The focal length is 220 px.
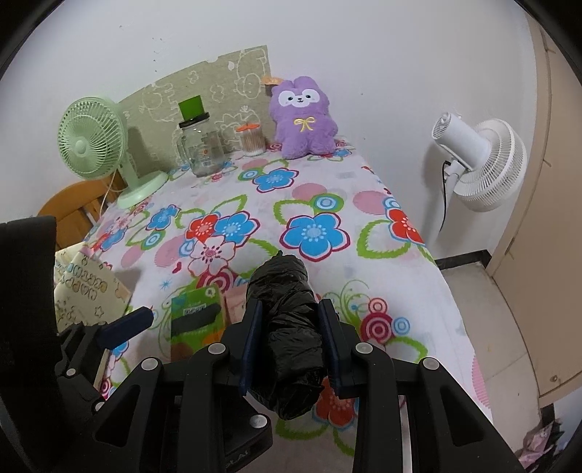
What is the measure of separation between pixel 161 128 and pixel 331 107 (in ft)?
1.587

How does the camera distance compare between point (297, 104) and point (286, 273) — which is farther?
point (297, 104)

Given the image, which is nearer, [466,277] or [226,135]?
[226,135]

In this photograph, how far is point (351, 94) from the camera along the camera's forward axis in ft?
1.542

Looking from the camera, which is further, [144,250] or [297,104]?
[297,104]

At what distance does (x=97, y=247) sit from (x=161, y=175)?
26.7 cm

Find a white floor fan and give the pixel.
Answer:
(483, 160)

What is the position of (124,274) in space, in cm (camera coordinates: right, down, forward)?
(-25.0, 3.9, 27.1)

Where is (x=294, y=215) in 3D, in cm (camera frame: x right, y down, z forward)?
(0.7, -4.5, 29.7)

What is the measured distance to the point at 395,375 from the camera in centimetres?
6.5

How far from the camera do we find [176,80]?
1.355 ft

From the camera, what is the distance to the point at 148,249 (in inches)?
12.03

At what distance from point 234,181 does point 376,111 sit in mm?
436

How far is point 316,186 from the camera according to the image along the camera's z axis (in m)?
0.346

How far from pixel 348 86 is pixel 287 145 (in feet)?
0.856

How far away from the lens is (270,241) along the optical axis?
26.6cm

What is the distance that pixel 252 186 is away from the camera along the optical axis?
0.384m

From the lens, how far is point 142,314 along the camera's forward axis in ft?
0.487
